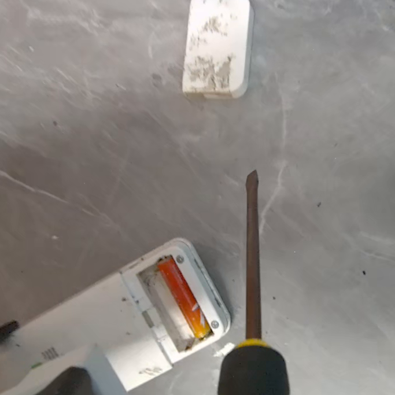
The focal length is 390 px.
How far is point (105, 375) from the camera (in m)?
0.135
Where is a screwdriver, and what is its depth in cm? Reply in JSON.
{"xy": [253, 271], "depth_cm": 13.5}
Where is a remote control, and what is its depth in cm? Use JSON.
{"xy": [101, 324], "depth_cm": 20.6}
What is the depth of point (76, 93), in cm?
25.2
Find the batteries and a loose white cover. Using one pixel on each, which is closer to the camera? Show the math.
Batteries: at (186, 304), depth ≈ 20.0 cm
Loose white cover: at (218, 45), depth ≈ 22.1 cm
Comparison: 20.0 < 22.1
Closer to the camera: batteries
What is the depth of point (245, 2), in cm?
22.1
